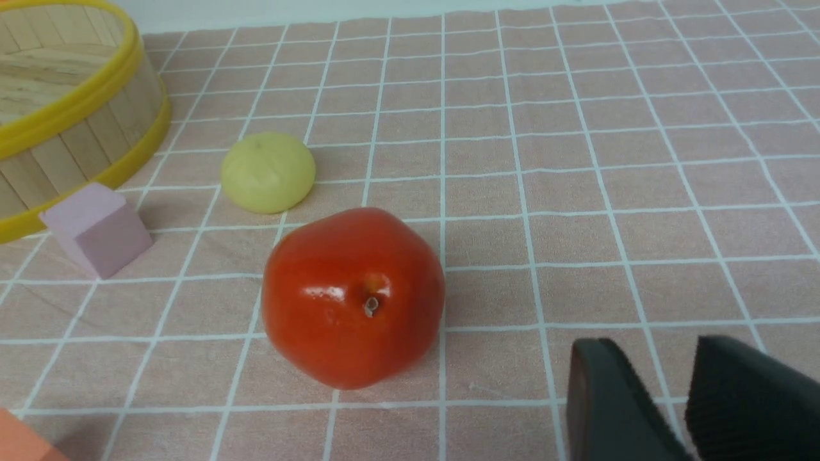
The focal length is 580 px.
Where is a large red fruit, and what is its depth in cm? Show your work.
Position in the image: (352, 298)
Edges: (268, 334), (437, 263)
Span in pixels = √((437 - 268)² + (334 - 263)²) = 183 px
True span ≈ 7.5 cm
Distance from the camera = focal length · true span / span in pixels = 580 · 7.5 / 183 = 23.8 cm
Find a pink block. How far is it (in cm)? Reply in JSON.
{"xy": [97, 230], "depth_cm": 31.0}
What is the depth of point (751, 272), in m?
0.300
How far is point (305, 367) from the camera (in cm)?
23.8
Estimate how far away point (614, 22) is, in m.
0.500
